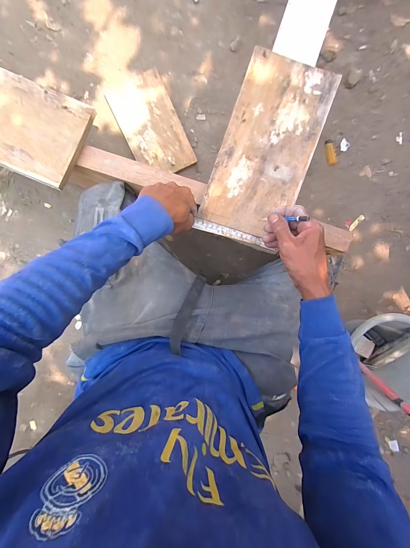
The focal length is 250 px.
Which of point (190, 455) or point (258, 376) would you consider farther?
point (258, 376)

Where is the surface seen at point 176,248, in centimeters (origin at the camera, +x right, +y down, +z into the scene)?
(-9.2, -8.0, 79.4)

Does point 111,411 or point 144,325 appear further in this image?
point 144,325

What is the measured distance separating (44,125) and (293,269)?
1.764ft

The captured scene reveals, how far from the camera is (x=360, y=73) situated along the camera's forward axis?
2.394 feet

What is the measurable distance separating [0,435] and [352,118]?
1.036 metres

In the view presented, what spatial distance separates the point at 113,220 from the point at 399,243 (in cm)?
86.9

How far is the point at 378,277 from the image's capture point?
804 millimetres

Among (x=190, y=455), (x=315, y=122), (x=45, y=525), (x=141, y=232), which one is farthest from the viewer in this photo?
(x=315, y=122)

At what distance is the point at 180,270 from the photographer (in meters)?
0.550

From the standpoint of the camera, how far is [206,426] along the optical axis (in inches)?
11.13

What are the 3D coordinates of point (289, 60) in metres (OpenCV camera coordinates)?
(0.157, -0.394, 0.460)

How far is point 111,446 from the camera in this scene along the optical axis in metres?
0.226

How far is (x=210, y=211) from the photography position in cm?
48.9

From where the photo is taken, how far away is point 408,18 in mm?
723

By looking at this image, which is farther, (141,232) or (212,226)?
(212,226)

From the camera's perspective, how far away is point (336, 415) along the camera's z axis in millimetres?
337

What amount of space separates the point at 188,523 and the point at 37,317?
23.9 cm

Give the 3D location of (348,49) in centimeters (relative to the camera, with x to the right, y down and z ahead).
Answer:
(42.5, -66.4, 73.7)

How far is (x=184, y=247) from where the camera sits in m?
0.788

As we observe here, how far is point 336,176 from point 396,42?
0.406 meters

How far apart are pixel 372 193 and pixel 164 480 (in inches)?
35.56

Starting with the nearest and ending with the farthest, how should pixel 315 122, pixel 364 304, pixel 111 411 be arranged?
1. pixel 111 411
2. pixel 315 122
3. pixel 364 304
